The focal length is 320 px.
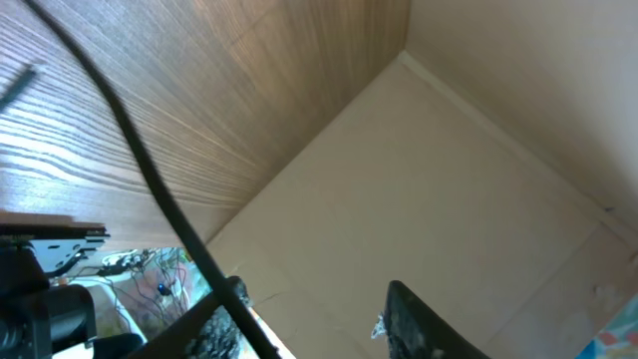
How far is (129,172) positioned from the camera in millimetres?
471

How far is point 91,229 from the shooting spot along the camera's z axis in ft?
1.620

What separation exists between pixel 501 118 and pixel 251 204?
0.672 m

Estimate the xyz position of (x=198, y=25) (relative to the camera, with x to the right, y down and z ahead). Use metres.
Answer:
(-0.142, -0.182, 0.378)

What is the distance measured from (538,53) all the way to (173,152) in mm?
630

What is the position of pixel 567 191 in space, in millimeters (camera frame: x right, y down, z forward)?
(582, 27, 750)

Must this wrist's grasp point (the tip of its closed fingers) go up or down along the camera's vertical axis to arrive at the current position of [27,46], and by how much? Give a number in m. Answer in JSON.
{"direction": "up", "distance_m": 0.149}

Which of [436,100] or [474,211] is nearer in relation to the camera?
[474,211]

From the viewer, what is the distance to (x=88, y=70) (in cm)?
32.4

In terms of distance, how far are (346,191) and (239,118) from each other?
37.6cm

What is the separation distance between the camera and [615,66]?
462mm

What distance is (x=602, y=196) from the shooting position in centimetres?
70.5

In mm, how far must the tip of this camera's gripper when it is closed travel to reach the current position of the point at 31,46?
341

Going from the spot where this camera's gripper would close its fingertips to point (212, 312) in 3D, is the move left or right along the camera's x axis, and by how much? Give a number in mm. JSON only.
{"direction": "left", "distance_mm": 23}

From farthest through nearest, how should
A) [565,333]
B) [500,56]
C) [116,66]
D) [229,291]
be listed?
[565,333] → [500,56] → [116,66] → [229,291]

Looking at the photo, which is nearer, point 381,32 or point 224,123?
point 224,123

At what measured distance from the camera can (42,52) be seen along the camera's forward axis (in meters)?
0.285

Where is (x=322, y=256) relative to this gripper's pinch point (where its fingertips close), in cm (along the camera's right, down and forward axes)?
(0.9, 16.3, 74.0)

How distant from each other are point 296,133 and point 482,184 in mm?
473

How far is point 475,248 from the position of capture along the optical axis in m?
0.768

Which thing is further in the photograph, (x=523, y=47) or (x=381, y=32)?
(x=381, y=32)

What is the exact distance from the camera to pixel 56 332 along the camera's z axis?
336 mm

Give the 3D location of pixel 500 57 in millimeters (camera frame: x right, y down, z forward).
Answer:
(353, -240, 624)

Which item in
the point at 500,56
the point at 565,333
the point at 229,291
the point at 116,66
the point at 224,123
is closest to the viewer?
the point at 229,291

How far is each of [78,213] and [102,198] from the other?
0.117ft

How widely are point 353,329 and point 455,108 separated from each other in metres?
0.612

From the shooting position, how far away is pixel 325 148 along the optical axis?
879mm
